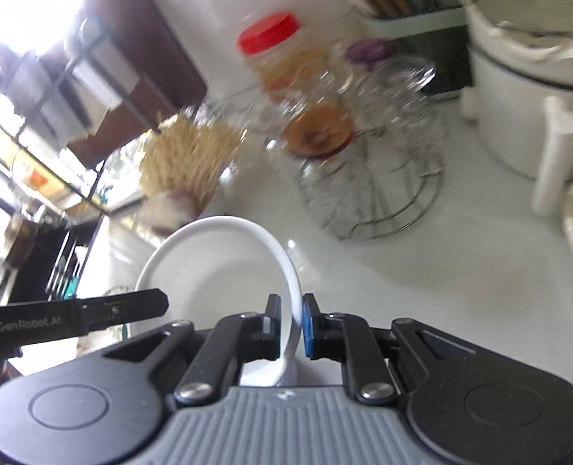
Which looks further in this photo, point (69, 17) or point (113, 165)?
point (113, 165)

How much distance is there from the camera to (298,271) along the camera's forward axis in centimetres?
33.9

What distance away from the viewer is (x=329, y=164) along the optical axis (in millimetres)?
258

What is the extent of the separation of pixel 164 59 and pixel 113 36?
0.320 feet

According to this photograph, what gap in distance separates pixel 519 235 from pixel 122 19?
59.6 centimetres

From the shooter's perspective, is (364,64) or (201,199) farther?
(201,199)

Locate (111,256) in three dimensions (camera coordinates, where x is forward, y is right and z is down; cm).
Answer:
(53.9, -34.5, 4.8)

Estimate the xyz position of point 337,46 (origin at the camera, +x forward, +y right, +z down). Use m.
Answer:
(0.317, 0.061, -0.221)

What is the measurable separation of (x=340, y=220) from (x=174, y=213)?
0.192 meters

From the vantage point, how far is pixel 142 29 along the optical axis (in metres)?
0.362

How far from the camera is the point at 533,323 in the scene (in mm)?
199

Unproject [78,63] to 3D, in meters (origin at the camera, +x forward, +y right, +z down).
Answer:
(0.307, -0.287, -0.231)

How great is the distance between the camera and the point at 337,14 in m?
0.361

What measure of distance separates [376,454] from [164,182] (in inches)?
16.01

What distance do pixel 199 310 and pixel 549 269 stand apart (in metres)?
0.303

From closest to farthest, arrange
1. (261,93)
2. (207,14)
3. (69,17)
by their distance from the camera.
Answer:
(69,17)
(207,14)
(261,93)

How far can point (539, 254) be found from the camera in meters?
0.222

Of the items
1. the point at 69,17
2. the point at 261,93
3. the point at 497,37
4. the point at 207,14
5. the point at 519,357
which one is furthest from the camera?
the point at 261,93

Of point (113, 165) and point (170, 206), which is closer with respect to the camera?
point (170, 206)

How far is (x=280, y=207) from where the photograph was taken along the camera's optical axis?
400 mm

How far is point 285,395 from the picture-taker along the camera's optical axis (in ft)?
0.181

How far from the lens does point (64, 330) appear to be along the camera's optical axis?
10.8cm

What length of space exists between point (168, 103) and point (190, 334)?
46.8 centimetres
